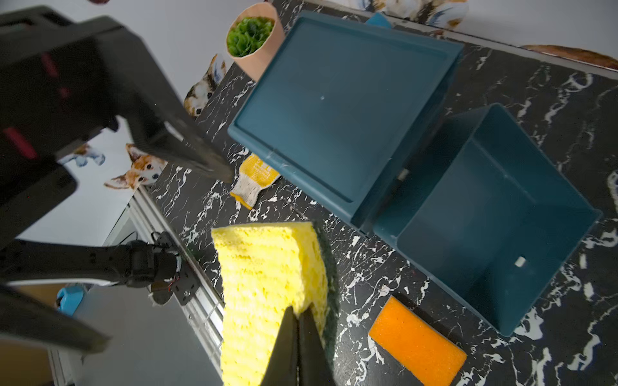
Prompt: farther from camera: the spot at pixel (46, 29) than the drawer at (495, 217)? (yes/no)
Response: No

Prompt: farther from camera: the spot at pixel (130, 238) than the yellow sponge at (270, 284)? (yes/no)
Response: Yes

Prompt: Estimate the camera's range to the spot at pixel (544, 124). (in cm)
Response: 34 cm

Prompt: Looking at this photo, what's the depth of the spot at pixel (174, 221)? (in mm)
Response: 621 mm

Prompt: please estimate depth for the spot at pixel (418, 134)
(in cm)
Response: 23 cm

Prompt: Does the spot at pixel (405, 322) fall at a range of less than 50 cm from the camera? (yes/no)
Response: Yes

